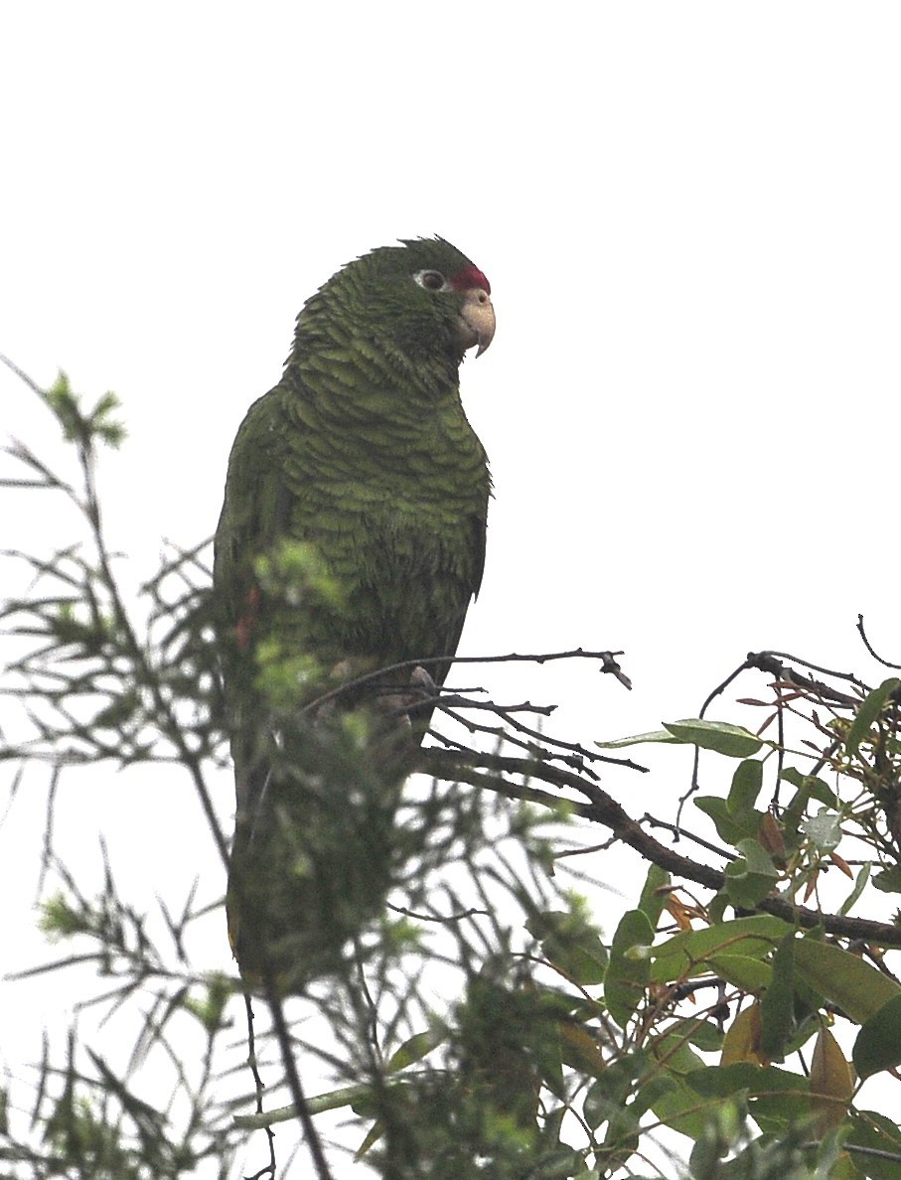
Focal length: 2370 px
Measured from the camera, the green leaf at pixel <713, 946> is 1000 mm away.
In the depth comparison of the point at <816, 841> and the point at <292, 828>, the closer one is the point at <292, 828>.
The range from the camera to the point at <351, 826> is 784 mm.
